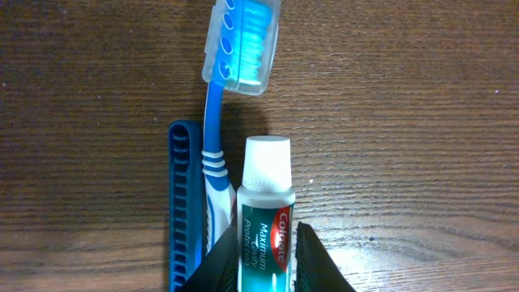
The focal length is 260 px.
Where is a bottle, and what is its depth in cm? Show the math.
Location: (265, 198)
Edge pixels: (238, 214), (291, 214)
Apparent size = 291 - 238 = 53 px
True size ≈ 1.8 cm
Depth = focal length · true size / apparent size = 260 · 1.8 / 53 = 8.8 cm
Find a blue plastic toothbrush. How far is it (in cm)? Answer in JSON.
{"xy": [242, 33], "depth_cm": 8.9}
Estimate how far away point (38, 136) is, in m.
0.098
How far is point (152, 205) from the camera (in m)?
0.107
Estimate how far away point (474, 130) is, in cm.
12.3
